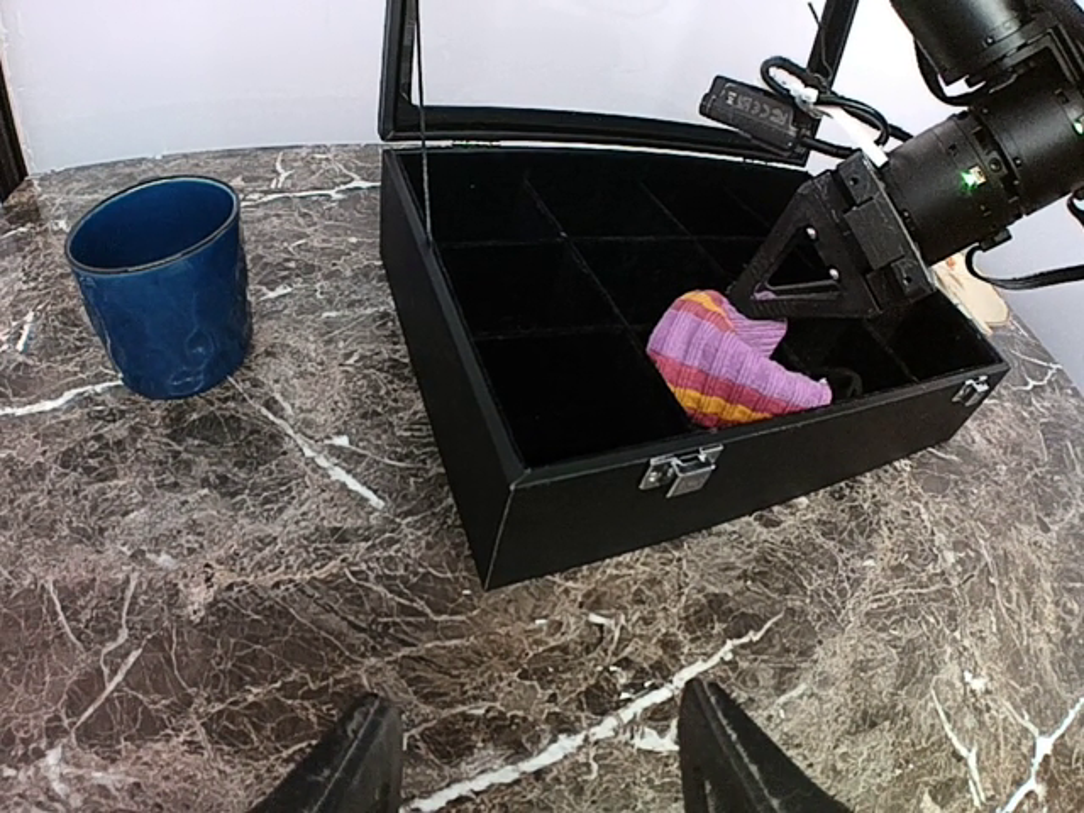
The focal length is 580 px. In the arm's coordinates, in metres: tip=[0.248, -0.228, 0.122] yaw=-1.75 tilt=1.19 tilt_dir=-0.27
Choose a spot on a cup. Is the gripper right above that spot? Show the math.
Cup: at (158, 280)
Where the gripper would land: (474, 784)
Error right in the picture ≈ -0.151 m
Error up in the picture ≈ 0.156 m
Picture right, in the arm's axes = (cos(yaw), sin(yaw)) = (cos(-1.75), sin(-1.75)) = (-0.178, -0.984)
Picture up, in the arm's axes = (-sin(yaw), cos(yaw)) = (0.984, -0.178)
Move = error right × picture right + error up × picture up = -0.151 × (-0.178, -0.984) + 0.156 × (0.984, -0.178) = (0.180, 0.121) m
Target = tip + move = (0.248, -0.228) + (0.180, 0.121) = (0.428, -0.107) m
Length of the move = √(0.180² + 0.121²) = 0.217 m
Lined up (within 0.02 m)? 0.217 ≥ 0.02, so no
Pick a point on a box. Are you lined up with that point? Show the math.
Box: at (847, 454)
Where the gripper would land: (474, 784)
Error right in the picture ≈ 0.178 m
Error up in the picture ≈ 0.140 m
Picture right, in the arm's axes = (cos(yaw), sin(yaw)) = (cos(-1.75), sin(-1.75)) = (-0.178, -0.984)
Picture up, in the arm's axes = (-sin(yaw), cos(yaw)) = (0.984, -0.178)
Move = error right × picture right + error up × picture up = 0.178 × (-0.178, -0.984) + 0.140 × (0.984, -0.178) = (0.106, -0.200) m
Target = tip + move = (0.248, -0.228) + (0.106, -0.200) = (0.354, -0.428) m
Length of the move = √(0.106² + (-0.200)²) = 0.226 m
Lined up (within 0.02 m)? 0.226 ≥ 0.02, so no
